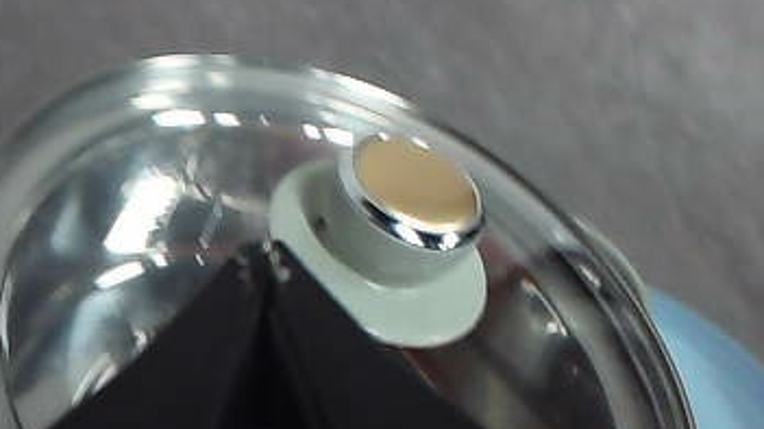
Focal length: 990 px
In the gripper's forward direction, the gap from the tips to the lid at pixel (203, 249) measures 20.3 centimeters.
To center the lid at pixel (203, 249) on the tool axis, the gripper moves 2.2 centimeters left and 11.5 centimeters down.
